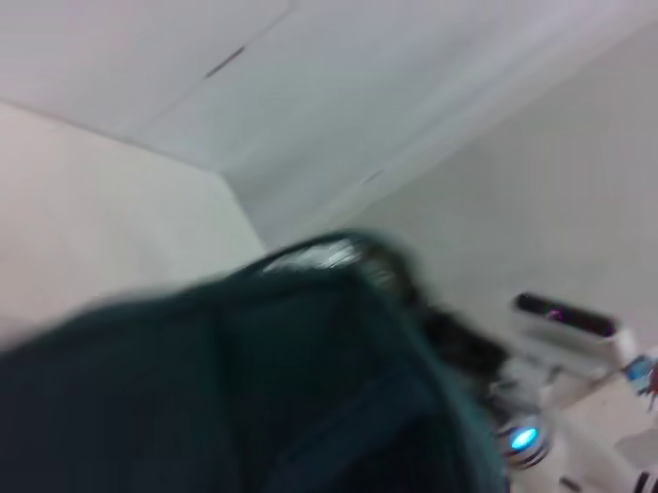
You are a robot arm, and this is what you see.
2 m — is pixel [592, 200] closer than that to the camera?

Yes.

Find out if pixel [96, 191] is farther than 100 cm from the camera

No.

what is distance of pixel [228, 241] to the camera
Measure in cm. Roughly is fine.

73 cm.

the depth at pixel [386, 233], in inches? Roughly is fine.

69 in.

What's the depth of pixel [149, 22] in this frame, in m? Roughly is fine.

0.47 m.

